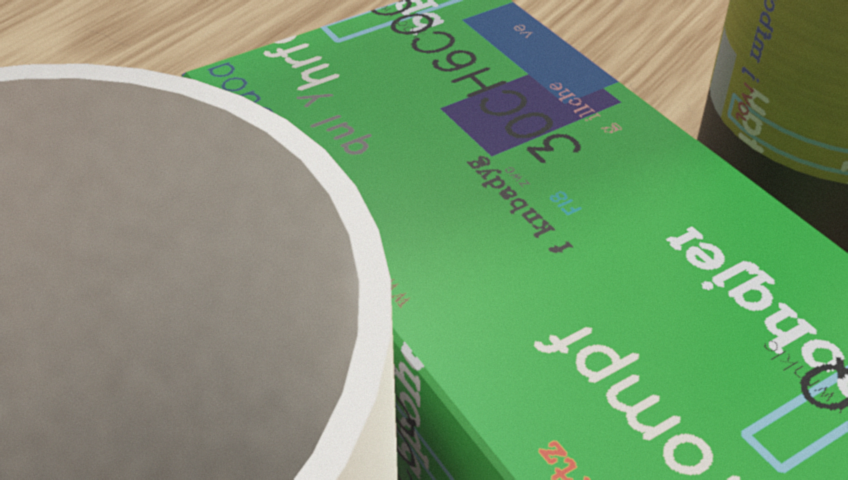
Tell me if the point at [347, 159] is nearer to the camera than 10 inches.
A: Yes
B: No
A
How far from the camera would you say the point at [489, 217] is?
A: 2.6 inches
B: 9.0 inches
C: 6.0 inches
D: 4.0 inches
C
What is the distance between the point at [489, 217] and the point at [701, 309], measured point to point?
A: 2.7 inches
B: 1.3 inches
B
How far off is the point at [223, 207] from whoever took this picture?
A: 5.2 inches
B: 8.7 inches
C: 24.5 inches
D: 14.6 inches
A
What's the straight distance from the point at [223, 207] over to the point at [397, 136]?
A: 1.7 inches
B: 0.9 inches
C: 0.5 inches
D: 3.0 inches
A
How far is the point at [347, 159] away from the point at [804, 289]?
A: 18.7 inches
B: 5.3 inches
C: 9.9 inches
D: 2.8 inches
D
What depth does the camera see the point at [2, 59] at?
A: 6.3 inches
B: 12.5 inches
B
